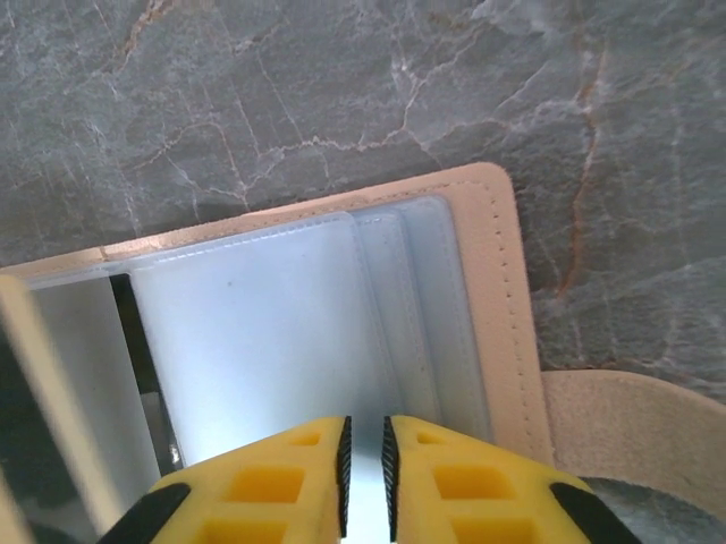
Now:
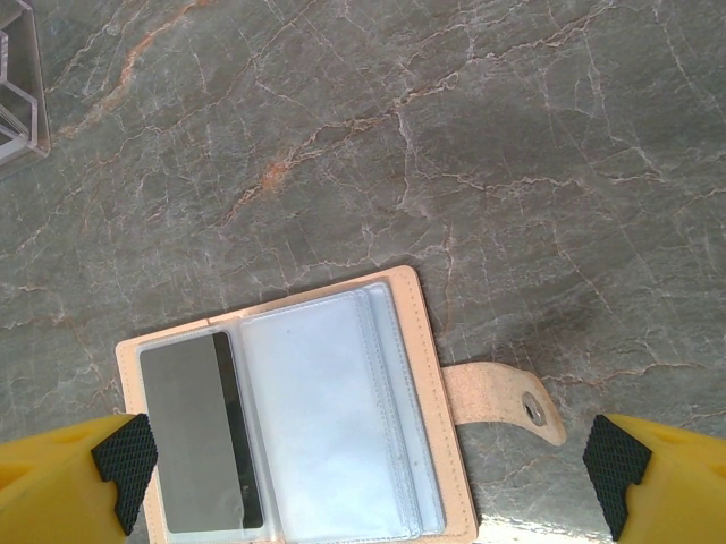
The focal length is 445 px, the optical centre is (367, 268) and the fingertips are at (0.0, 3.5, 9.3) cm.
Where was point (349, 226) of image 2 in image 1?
[366, 61]
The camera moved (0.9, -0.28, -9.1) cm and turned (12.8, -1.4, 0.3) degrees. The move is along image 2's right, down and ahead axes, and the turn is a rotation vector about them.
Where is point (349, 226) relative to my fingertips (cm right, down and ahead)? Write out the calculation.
Match in image 1: (366, 61)
Lens distortion: small
Corrected for the turn = (366, 61) rotated by (-12.8, 1.4, -0.3) degrees = (376, 172)
Parallax in y = 172 - 226 = -54 px
Pixels from centre = 172 - 268 = -96 px
Depth = (focal length * move down - pixels from centre * move ahead) / parallax = (445 * (-0.28) - (-96) * (-9.1)) / (-54) = (-124.6 - 873.6) / (-54) = -998.2 / (-54) = 18.5 cm
Right of the camera = (x - centre x) * depth / focal length = (349 - 367) * 18.5 / 445 = -0.7 cm
Down from the camera = (y - centre y) * depth / focal length = (226 - 268) * 18.5 / 445 = -1.7 cm
From the fingertips = (right, down, depth) - fingertips = (-0.7, -1.7, 18.5) - (0.0, 3.5, 9.3) = (-0.7, -5.2, 9.2) cm
Between the fingers? no
